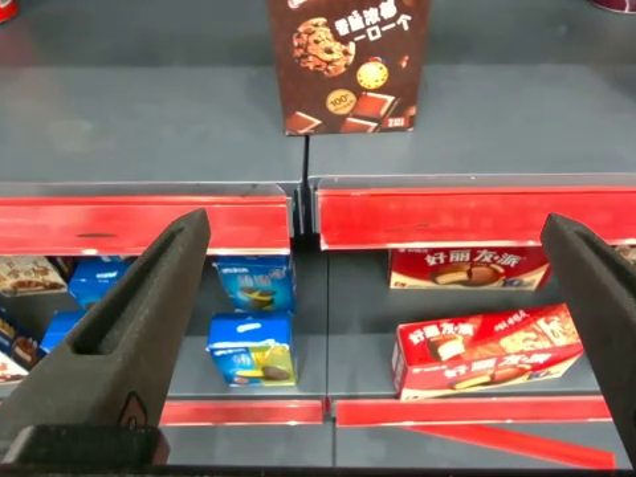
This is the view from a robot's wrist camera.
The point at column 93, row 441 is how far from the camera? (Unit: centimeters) about 6.3cm
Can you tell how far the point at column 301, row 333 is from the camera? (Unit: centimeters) about 67.1cm
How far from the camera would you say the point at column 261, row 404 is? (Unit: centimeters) about 61.8cm
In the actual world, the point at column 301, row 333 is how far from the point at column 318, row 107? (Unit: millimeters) about 447mm
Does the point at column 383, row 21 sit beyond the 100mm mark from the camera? yes
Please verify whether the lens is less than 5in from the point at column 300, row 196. no
